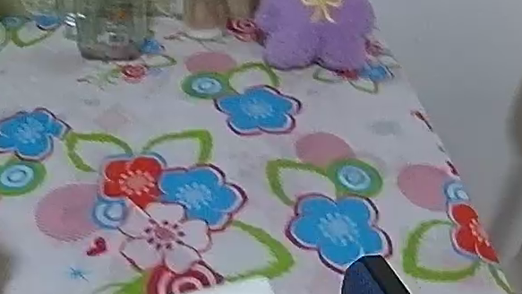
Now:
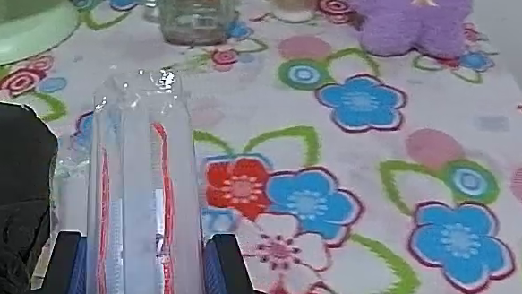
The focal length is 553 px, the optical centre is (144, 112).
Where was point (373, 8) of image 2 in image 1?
[275, 25]
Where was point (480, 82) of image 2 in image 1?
[376, 92]
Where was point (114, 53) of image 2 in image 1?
[35, 67]
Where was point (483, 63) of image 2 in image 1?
[383, 75]
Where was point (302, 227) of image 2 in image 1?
[188, 214]
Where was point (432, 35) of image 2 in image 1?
[330, 49]
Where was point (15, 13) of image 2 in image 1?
out of view
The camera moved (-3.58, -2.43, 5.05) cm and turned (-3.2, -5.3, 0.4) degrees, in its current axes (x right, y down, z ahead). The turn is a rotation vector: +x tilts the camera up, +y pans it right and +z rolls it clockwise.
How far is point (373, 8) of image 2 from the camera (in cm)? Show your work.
Same point in image 1: (275, 25)
Lens distortion: too large to triangulate
Estimated depth ~ 52.6 cm
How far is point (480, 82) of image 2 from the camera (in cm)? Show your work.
Same point in image 1: (376, 92)
Lens distortion: too large to triangulate
Estimated depth ~ 47.9 cm
